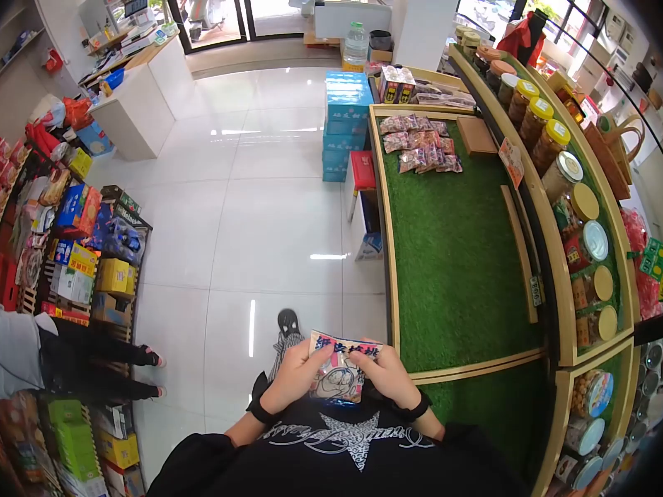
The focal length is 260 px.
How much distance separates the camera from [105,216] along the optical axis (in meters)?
1.002

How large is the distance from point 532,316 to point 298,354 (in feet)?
3.074

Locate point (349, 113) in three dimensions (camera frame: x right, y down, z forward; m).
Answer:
(0.100, -0.690, 1.167)

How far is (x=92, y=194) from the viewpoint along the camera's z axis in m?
0.886

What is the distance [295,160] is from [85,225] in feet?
4.912

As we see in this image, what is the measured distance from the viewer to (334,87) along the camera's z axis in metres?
1.163

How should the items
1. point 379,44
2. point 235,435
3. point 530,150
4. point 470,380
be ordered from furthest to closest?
point 379,44 > point 470,380 > point 530,150 > point 235,435

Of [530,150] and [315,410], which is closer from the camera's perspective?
[315,410]

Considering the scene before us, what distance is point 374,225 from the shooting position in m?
1.231

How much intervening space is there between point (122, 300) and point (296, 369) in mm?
1530

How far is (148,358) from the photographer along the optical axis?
1130 millimetres

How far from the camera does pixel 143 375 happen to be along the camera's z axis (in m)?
1.124

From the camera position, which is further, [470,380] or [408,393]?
[470,380]

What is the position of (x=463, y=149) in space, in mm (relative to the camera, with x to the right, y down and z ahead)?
(624, -459, 1013)

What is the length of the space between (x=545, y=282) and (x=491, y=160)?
0.622 m

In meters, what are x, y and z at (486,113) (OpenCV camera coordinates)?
(0.515, -0.436, 0.632)

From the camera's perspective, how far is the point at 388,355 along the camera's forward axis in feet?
1.096

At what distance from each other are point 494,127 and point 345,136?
2.875 ft

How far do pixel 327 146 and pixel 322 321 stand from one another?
989 millimetres

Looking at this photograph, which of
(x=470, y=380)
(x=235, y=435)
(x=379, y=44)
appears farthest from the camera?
(x=379, y=44)

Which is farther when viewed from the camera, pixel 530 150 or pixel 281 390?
pixel 530 150

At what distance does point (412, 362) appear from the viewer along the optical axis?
737 millimetres

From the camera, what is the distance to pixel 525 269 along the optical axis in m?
0.781
